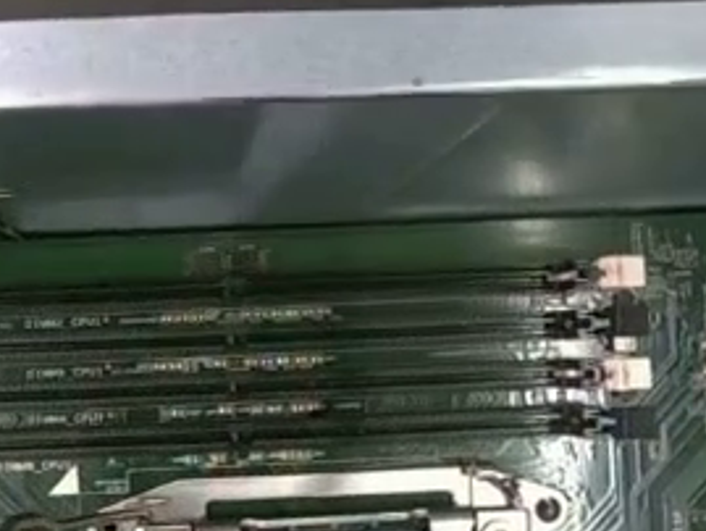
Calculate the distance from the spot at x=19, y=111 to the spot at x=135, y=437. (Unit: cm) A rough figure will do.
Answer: 15 cm
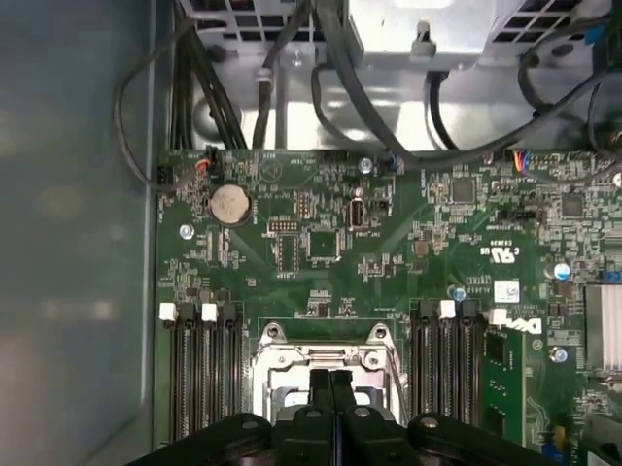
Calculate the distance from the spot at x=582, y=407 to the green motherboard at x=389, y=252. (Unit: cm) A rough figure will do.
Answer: 13 cm
